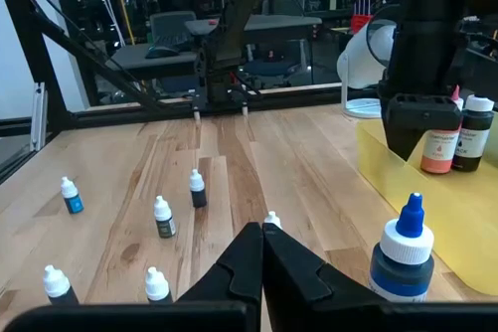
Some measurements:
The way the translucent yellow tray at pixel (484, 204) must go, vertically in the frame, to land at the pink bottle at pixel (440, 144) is up.
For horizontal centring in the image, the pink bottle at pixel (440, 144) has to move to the left.
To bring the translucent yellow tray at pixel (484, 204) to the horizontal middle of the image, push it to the left.
